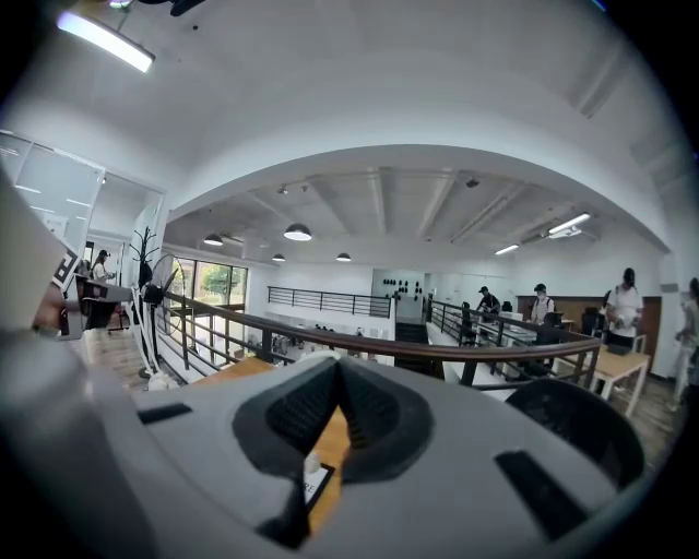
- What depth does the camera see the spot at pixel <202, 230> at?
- 428.6 cm.
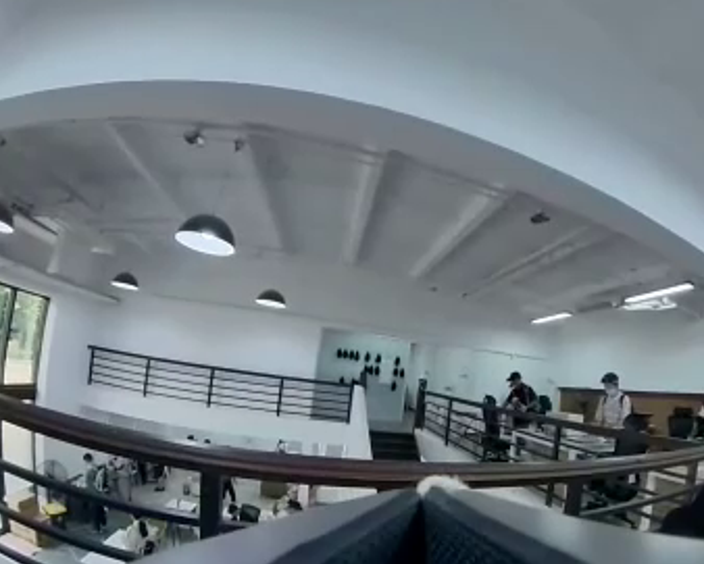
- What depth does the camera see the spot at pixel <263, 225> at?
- 563.0 cm.
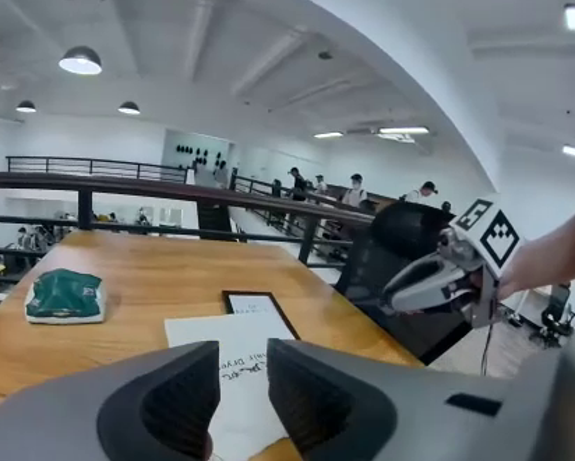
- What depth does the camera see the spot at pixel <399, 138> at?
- 474.7 cm.
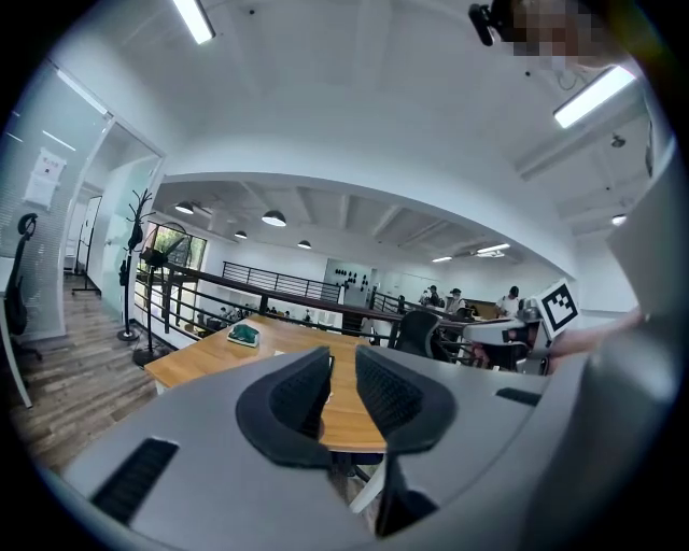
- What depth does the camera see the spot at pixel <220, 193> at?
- 447.8 cm.
